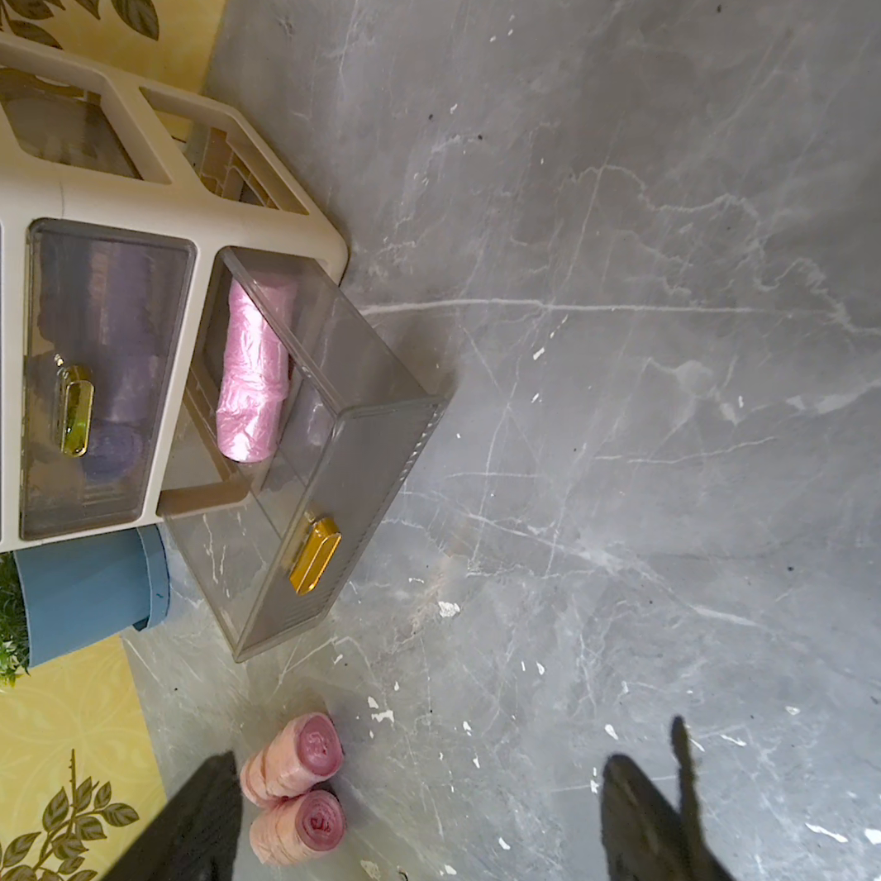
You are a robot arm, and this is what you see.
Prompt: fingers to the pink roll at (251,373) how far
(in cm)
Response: 27.2

